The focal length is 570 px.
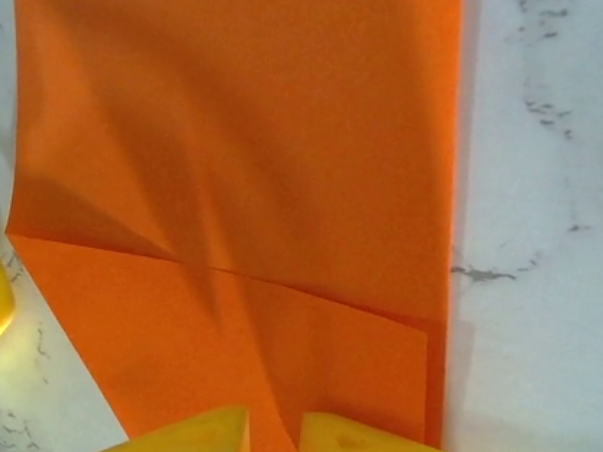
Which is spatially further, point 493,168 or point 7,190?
point 7,190

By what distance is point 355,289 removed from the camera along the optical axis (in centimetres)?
8.5

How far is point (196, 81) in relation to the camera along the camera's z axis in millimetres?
96

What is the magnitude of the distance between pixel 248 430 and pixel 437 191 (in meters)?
0.050

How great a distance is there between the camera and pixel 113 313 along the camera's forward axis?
11.4 centimetres

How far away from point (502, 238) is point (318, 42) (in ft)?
0.125

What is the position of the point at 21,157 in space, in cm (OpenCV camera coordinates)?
(-6.3, -1.6, 12.5)

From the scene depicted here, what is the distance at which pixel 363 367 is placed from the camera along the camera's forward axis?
86 millimetres

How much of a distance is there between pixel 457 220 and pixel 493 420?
28 mm

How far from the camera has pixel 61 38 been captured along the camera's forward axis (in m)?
0.114

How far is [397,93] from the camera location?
0.260ft

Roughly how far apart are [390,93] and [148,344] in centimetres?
6.6

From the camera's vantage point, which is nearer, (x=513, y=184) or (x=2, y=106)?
(x=513, y=184)

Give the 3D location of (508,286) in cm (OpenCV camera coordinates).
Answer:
(2.7, 0.8, 7.6)

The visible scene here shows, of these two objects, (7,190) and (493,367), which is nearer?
(493,367)

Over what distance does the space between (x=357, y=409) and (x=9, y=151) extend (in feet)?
0.319

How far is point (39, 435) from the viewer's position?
5.30 inches

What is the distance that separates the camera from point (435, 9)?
0.248 ft

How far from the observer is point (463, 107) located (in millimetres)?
76

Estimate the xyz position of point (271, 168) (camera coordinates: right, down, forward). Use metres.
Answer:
(-0.005, -0.009, 0.090)
